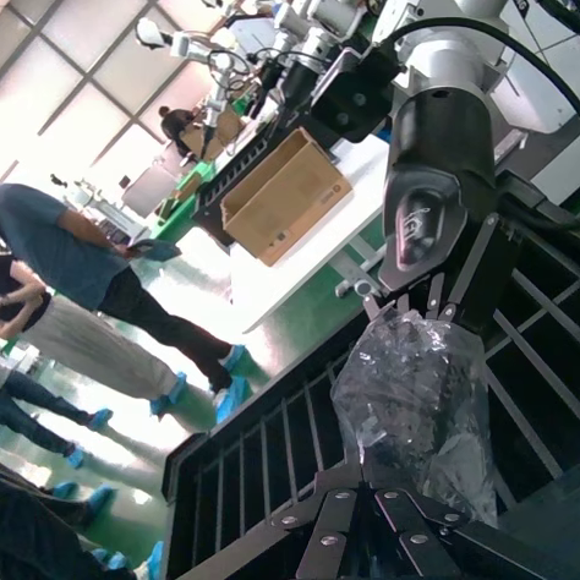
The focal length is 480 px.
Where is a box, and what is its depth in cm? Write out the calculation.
Pixel: (294, 187)
Endpoints: (237, 241), (326, 156)
Apparent size = sqrt((326 - 237)^2 + (241 - 156)^2) = 123 px
Actual size ≈ 29.7 cm
Distance from the camera = focal length * actual size / apparent size = 480 * 29.7 / 123 = 115.9 cm
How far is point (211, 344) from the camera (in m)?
2.403
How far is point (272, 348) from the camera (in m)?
2.486
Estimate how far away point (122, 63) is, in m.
5.725
